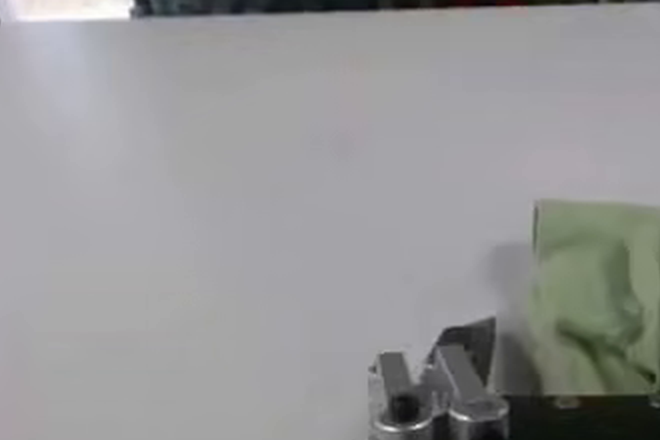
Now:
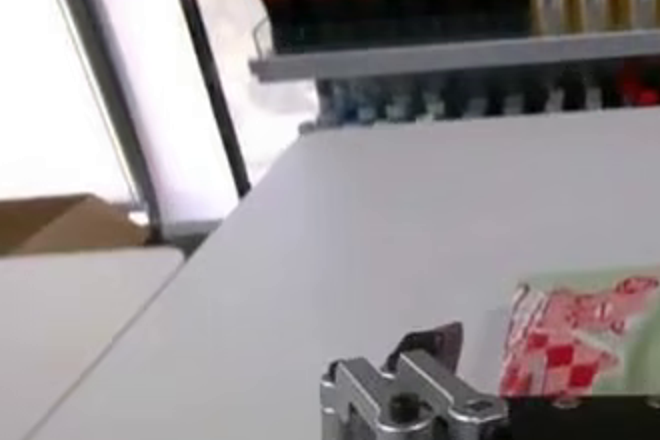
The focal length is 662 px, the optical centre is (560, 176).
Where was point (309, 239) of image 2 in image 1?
out of view
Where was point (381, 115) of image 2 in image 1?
hidden
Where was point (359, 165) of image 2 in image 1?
[39, 58]
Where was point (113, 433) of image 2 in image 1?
out of view
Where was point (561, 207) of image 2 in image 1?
[231, 102]
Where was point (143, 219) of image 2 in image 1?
out of view
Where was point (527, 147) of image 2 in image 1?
[233, 46]
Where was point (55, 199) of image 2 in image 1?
out of view
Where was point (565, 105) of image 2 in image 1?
hidden
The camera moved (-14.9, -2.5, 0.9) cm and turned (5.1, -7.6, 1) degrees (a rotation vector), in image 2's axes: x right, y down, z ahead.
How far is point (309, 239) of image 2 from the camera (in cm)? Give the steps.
In image 1: out of view, so can't triangulate
Depth by eye ≈ 40.7 cm
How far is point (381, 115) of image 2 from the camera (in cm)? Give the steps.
In image 1: hidden, so can't triangulate
Depth by eye ≈ 122.6 cm
